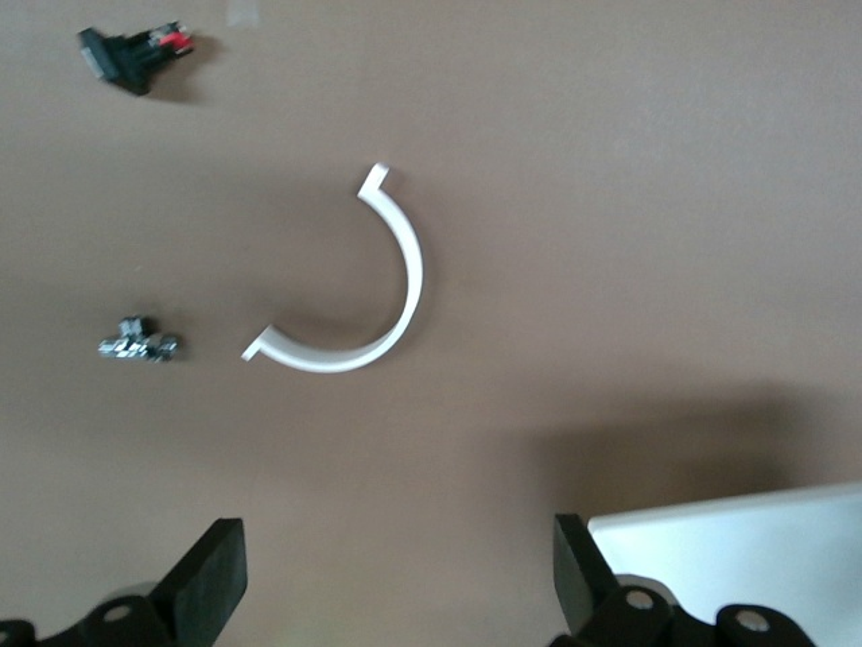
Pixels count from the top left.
Q: Tell me how much farther the gripper must advance to line up with the white curved strip. (Unit: centimeters)
A: 27.5cm.
Q: What move in the plane normal to the approach direction makes the tool tip face the white curved strip head-on? (Unit: centimeters)
A: Left by 9.8cm, up by 1.4cm.
